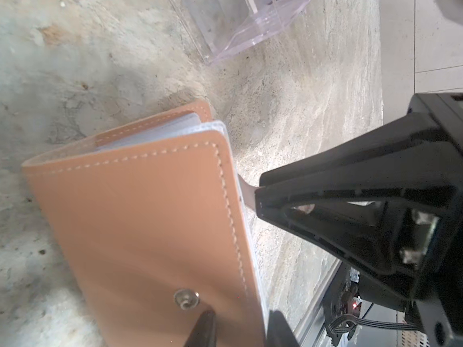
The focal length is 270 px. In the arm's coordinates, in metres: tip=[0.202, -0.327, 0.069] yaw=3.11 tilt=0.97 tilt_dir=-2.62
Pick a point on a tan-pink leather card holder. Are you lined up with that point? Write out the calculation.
Tan-pink leather card holder: pixel (142, 210)
Where the gripper would land if lowered straight down: (237, 324)
Gap right in the image ≈ -0.024 m
Gap up in the image ≈ 0.039 m
Image right, in the arm's axes = (cos(yaw), sin(yaw)) = (cos(3.11), sin(3.11)) = (-1.000, 0.032)
Image up, in the arm's axes = (-sin(yaw), cos(yaw)) = (-0.032, -1.000)
Move = gap right × image right + gap up × image up = -0.024 × (-1.000, 0.032) + 0.039 × (-0.032, -1.000) = (0.023, -0.040) m
Goal = tip + move = (0.202, -0.327) + (0.023, -0.040) = (0.225, -0.367) m
Length of the move = √(0.023² + (-0.040)²) = 0.046 m
Lined up (within 0.02 m)? 0.046 ≥ 0.02, so no
